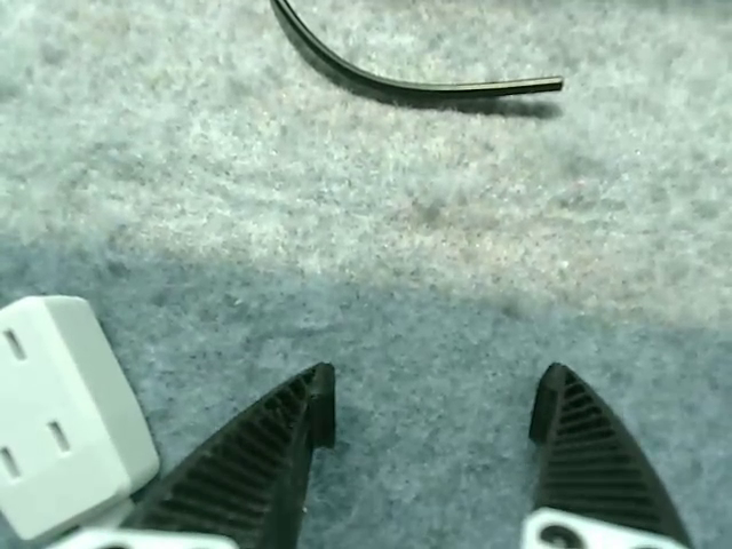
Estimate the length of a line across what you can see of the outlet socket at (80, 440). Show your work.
True span: about 5.1 cm
Opposite edges: (80, 297), (80, 523)
Span in pixels = 523 - 297 = 226 px
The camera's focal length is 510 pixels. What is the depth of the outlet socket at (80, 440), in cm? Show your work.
Depth = focal length * true span / span in pixels = 510 * 5.1 / 226 = 11.5 cm
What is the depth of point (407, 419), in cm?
12.9
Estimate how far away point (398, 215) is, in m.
0.138
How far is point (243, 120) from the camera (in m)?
0.145
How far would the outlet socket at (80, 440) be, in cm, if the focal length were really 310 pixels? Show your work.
Depth = focal length * true span / span in pixels = 310 * 5.1 / 226 = 7.0 cm
